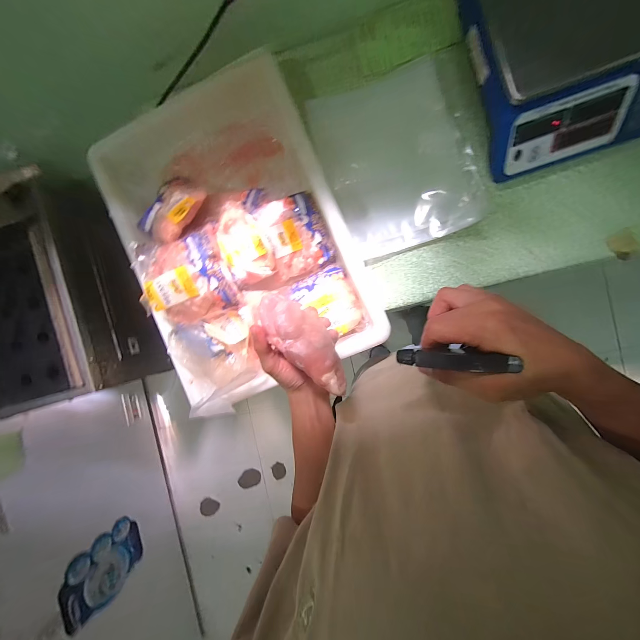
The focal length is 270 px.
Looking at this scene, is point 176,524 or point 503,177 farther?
point 176,524

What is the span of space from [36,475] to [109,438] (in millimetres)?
292

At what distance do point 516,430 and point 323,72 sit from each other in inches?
27.55

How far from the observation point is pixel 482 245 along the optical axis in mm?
529

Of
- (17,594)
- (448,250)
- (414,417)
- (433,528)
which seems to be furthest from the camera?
(17,594)

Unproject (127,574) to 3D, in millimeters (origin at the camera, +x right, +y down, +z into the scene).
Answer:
(-831, 1099, 1162)

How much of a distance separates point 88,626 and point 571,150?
78.43 inches

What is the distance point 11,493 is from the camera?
0.874 meters

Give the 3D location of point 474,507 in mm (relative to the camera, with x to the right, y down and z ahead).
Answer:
(112, 137, 196)

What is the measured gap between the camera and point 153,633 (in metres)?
1.144

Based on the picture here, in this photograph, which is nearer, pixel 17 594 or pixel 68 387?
pixel 68 387

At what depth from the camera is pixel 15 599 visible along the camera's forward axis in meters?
0.835

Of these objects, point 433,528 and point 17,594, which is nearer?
point 433,528

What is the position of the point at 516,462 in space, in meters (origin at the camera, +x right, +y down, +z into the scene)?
(0.163, 0.118, 0.223)

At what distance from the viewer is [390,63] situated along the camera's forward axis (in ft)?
1.774

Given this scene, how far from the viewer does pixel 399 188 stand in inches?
21.16

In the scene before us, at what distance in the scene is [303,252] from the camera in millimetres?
518

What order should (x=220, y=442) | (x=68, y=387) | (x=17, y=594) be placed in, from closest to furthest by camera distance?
(x=68, y=387), (x=17, y=594), (x=220, y=442)

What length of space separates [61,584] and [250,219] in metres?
1.448

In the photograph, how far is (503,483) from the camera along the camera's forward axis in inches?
8.26

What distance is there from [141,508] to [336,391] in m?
1.559

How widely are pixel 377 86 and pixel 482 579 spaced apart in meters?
0.725

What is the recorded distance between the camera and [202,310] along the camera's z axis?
51.3 cm
